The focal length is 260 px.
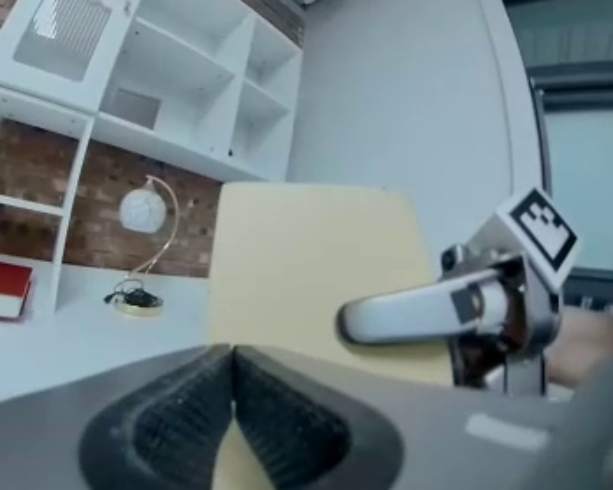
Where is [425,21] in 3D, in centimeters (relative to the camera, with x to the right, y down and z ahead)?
(65.1, -102.4, 103.8)

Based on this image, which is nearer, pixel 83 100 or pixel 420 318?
pixel 420 318

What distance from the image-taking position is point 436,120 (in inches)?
40.47

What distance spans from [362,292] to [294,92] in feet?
3.628

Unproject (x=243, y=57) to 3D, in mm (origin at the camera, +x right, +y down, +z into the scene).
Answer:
(-194, -687, 807)

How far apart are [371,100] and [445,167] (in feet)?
1.598

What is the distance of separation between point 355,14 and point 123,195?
5.296ft

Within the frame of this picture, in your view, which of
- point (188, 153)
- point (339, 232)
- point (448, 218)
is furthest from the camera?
point (448, 218)

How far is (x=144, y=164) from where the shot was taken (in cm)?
84.1

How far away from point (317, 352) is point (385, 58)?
145.8cm

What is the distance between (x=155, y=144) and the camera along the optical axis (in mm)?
668

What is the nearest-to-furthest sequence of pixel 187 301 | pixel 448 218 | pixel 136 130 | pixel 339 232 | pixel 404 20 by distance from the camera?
pixel 339 232 → pixel 136 130 → pixel 187 301 → pixel 448 218 → pixel 404 20

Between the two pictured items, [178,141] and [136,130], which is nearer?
[136,130]

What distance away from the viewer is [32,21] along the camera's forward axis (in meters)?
0.263

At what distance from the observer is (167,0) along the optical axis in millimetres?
658

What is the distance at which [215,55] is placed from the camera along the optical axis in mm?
905

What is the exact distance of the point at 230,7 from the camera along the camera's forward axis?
2.477 feet

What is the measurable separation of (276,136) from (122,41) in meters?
0.692

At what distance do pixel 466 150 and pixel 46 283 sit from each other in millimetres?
1516

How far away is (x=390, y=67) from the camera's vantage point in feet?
3.766

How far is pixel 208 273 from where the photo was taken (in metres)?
1.135

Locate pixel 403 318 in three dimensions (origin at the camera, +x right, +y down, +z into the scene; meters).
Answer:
(0.054, 0.041, 0.151)

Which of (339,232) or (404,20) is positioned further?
(404,20)
